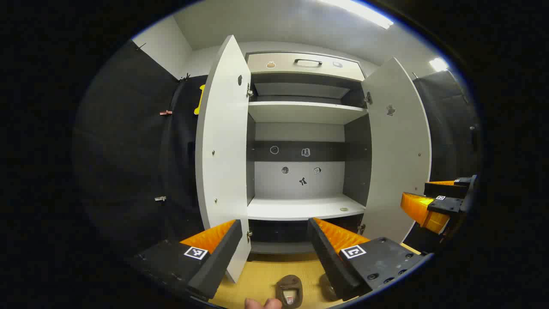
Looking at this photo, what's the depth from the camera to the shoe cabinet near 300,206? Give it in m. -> The shoe cabinet near 300,206 appears at a camera distance of 0.539 meters.
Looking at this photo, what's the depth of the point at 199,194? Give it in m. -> The point at 199,194 appears at a camera distance of 0.189 meters.
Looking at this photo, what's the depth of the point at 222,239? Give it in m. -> The point at 222,239 appears at a camera distance of 0.093 meters.
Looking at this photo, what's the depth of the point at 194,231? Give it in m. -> The point at 194,231 appears at a camera distance of 0.857 meters.
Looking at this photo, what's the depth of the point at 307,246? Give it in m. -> The point at 307,246 appears at a camera distance of 0.447 meters.
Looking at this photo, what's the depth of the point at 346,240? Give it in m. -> The point at 346,240 appears at a camera distance of 0.080 meters.
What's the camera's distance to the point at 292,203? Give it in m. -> The image puts the point at 292,203 at a depth of 0.571 meters.
